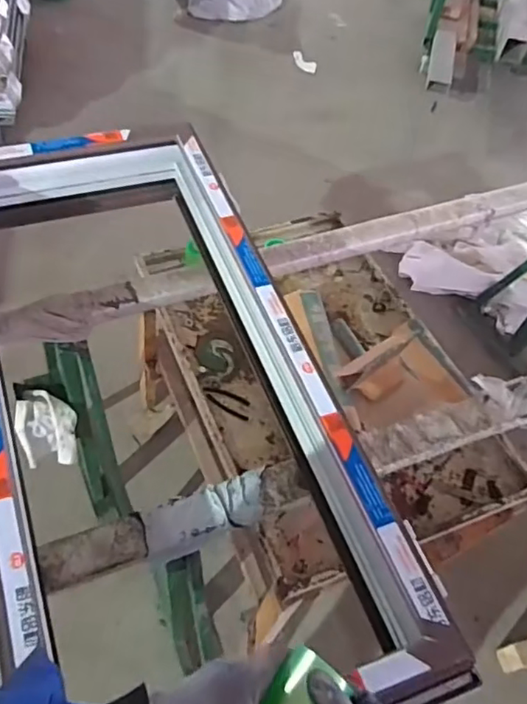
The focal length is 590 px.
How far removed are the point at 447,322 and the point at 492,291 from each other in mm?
189

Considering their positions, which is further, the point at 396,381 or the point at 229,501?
the point at 396,381

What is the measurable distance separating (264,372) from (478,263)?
162.3 centimetres

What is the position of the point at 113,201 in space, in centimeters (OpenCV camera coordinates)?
(-28.7, -28.6, 110.8)

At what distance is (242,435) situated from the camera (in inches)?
45.20

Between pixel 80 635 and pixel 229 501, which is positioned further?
pixel 80 635

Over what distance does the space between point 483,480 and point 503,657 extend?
23.86 inches

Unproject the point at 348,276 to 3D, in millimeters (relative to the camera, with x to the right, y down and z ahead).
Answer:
(200, -179, 1432)

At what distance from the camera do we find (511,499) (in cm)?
111.7

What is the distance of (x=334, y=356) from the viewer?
3.858 ft

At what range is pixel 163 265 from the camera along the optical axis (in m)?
1.372

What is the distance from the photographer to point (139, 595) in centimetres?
142.9

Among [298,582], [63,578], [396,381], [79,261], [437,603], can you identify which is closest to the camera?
[437,603]

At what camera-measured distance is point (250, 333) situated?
36.18 inches

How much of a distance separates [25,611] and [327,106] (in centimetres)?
230.2

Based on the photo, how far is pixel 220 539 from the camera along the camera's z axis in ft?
4.975

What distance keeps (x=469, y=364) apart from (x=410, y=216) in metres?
1.141

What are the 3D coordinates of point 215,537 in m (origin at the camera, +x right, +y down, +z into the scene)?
(-0.127, 0.483, 1.511)

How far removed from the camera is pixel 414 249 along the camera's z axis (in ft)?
7.547

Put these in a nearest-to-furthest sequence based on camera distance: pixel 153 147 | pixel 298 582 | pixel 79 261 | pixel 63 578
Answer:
pixel 63 578 < pixel 298 582 < pixel 153 147 < pixel 79 261

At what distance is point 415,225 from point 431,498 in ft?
1.799

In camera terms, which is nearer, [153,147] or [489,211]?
[153,147]

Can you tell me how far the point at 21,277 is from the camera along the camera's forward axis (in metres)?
2.146
